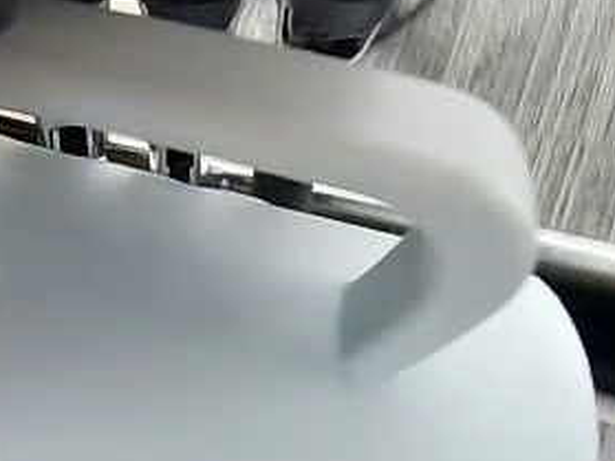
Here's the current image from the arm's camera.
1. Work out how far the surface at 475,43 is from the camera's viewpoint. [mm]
663
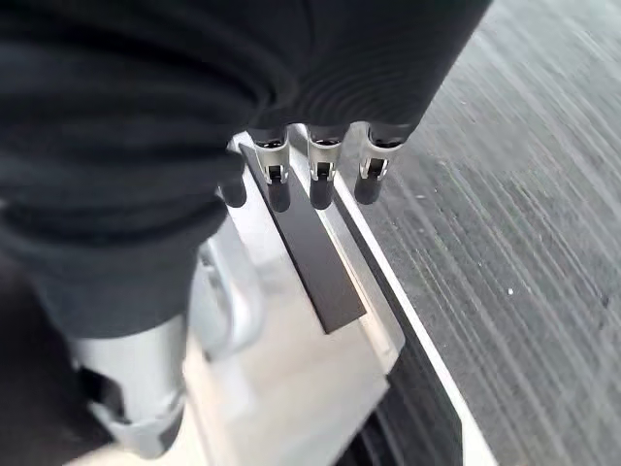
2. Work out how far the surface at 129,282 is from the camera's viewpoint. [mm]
57
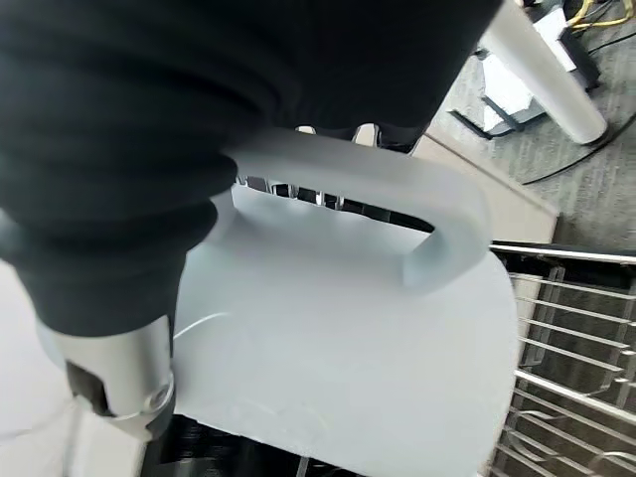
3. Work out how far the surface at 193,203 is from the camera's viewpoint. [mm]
56
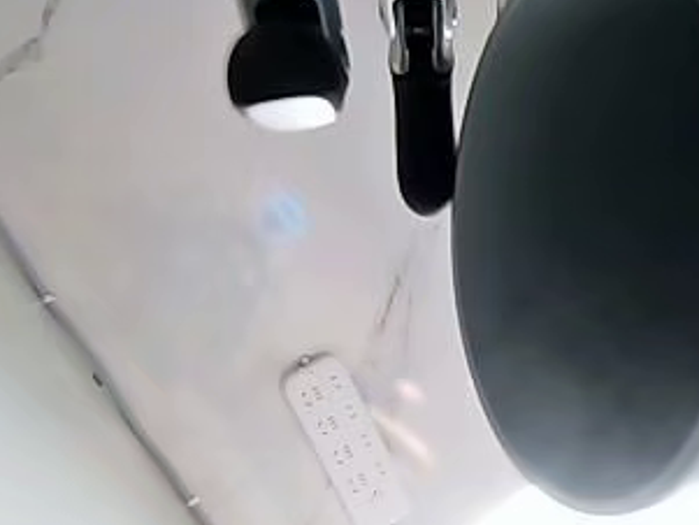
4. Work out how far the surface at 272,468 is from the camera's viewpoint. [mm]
753
